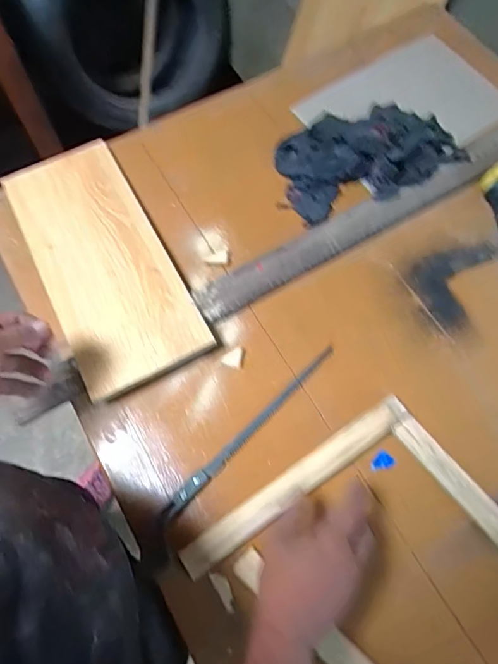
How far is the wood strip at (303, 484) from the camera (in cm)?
51.6
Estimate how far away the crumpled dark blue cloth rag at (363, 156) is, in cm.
66.4
